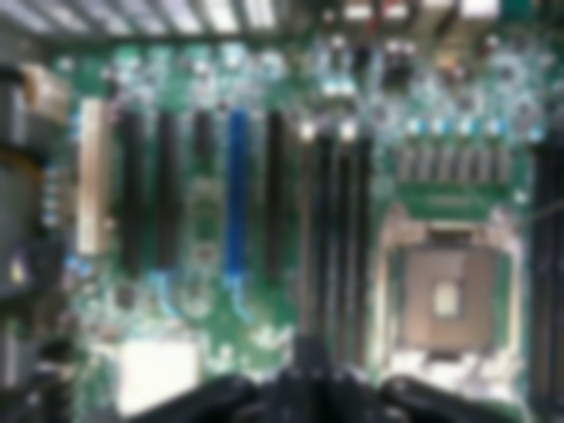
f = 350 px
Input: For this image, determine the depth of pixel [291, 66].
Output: 0.197 metres
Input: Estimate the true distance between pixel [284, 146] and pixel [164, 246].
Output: 0.087 metres
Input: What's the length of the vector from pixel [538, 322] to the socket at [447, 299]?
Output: 0.046 metres
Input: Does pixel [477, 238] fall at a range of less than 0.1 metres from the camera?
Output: no
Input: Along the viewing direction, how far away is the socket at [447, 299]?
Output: 0.189 metres
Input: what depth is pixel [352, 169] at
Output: 0.193 metres
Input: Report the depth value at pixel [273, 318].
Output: 0.198 metres
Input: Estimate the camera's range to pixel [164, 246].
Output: 0.193 metres
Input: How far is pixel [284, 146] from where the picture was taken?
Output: 0.196 metres
